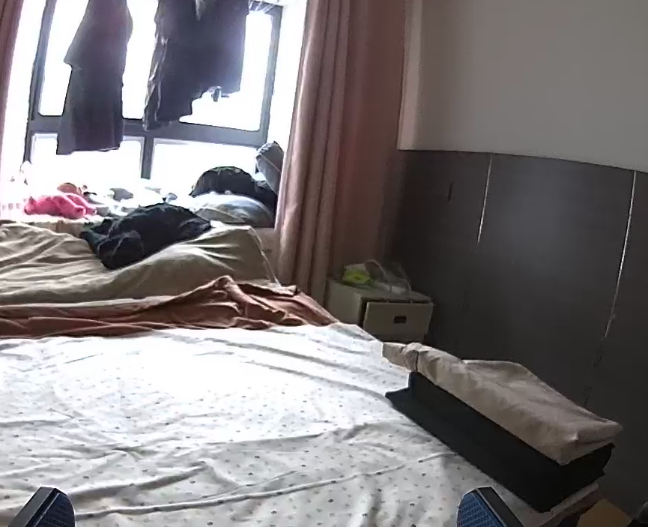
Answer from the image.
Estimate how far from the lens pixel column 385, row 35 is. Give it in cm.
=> 224.5 cm.
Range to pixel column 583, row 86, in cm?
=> 155.0 cm.
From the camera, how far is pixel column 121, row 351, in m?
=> 0.950 m.
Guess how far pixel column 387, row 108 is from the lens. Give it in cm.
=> 234.0 cm.
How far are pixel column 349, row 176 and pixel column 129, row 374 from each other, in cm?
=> 160.5 cm.
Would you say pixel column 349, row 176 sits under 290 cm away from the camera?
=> Yes.
